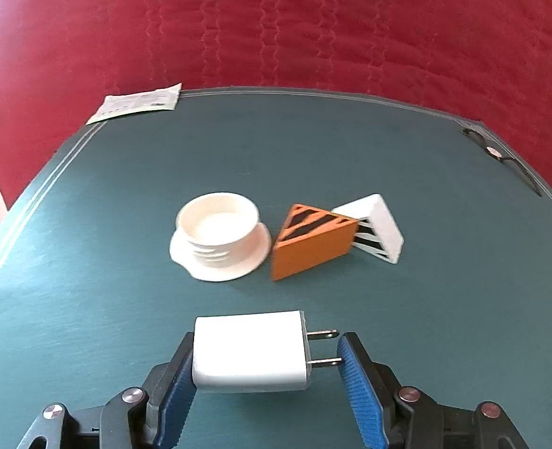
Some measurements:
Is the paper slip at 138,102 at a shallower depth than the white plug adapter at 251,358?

No

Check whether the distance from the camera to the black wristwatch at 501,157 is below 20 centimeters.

No

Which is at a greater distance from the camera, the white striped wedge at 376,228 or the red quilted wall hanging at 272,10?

The red quilted wall hanging

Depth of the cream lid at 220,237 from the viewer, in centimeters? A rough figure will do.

17 centimeters

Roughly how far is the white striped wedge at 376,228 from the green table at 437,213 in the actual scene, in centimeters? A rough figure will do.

10 centimeters

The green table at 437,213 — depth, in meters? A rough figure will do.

0.23 meters

